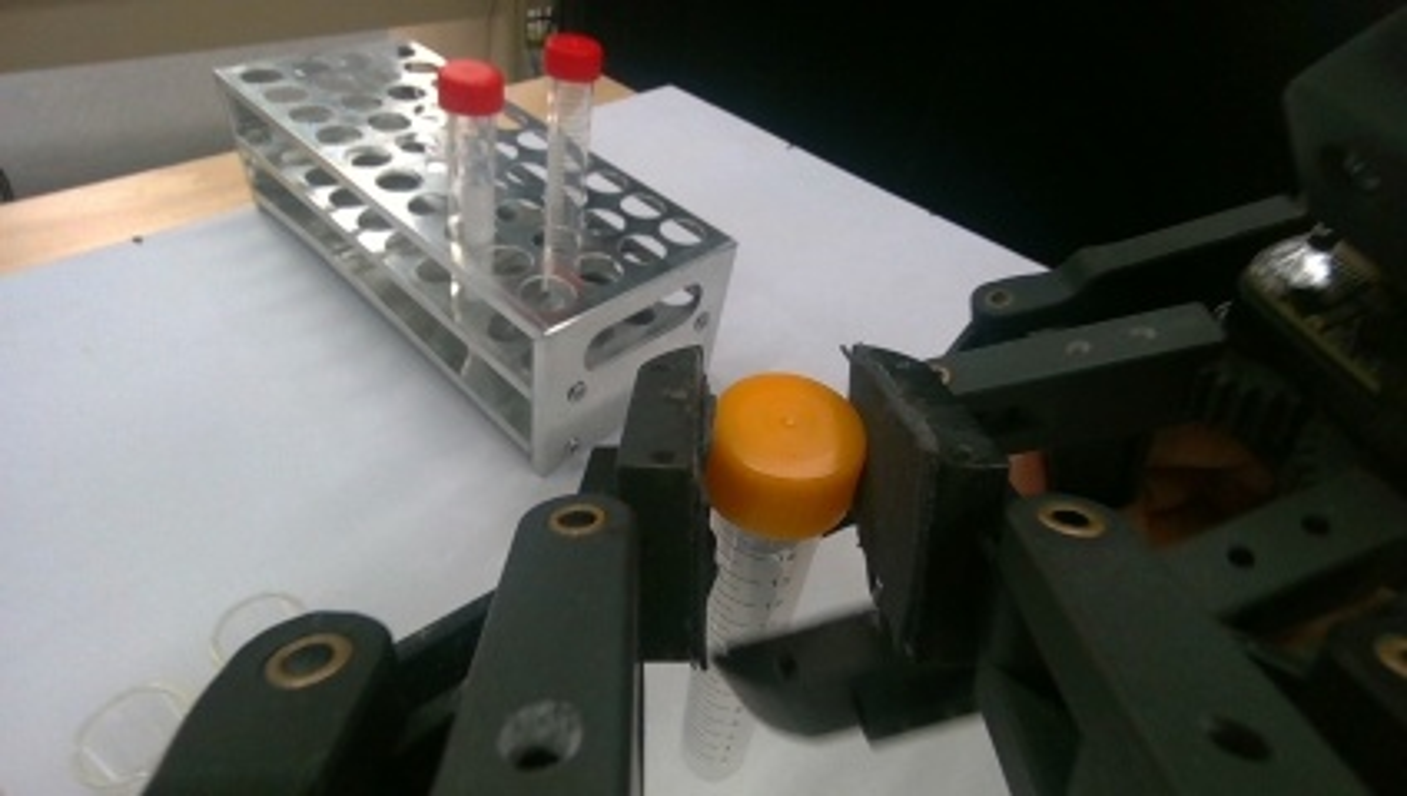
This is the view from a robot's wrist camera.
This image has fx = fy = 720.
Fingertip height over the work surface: 6.0 in.
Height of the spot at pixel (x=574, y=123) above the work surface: 4.2 in.
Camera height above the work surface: 9.0 in.
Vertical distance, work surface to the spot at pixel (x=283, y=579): 0.0 in.
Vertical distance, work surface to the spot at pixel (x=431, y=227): 2.9 in.
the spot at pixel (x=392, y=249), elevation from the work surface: 1.7 in.
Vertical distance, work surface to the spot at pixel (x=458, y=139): 4.5 in.
